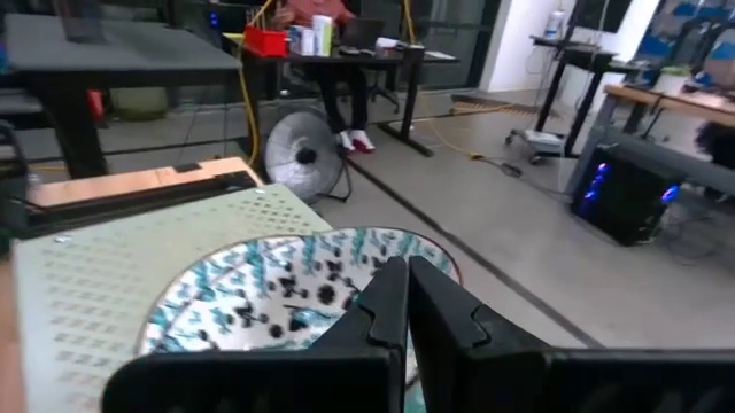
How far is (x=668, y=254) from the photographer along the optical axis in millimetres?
2488

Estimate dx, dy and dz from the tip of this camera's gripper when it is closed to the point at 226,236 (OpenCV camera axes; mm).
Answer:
(-142, 8, 222)

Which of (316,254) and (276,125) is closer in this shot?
(316,254)

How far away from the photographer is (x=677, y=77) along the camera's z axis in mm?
2564

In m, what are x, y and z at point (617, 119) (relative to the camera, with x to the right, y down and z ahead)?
(2.119, -0.765, 3.219)

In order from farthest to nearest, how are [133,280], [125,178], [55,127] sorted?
[55,127] > [125,178] > [133,280]

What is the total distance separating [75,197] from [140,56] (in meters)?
0.502

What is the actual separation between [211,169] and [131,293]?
0.539 meters

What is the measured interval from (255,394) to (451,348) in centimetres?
3.7

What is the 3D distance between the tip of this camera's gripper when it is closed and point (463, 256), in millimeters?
2116

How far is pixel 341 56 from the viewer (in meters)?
2.409

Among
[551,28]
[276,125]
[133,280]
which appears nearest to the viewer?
[133,280]

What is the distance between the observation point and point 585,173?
9.314 feet

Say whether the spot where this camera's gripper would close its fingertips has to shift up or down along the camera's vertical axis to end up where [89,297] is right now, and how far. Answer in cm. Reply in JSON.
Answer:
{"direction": "down", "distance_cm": 4.4}

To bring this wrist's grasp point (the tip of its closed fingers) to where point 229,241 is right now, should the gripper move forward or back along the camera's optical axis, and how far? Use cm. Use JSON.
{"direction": "forward", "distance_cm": 21.8}

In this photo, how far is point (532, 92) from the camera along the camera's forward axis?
5.066 m

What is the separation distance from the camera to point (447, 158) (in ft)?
10.875

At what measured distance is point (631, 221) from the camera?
253.4 centimetres

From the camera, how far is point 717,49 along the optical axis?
2.830 metres

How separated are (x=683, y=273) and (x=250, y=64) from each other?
2.916 metres

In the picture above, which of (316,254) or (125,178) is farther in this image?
(125,178)

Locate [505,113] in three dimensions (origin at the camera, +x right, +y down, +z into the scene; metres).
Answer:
(1.749, -1.256, 4.930)

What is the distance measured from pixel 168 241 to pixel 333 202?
208.5 centimetres

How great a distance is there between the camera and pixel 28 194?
1.717ft

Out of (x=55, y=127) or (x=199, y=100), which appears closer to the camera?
(x=55, y=127)

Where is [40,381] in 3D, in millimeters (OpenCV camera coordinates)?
(-183, 95, 203)

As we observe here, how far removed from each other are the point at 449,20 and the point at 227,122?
2742 mm
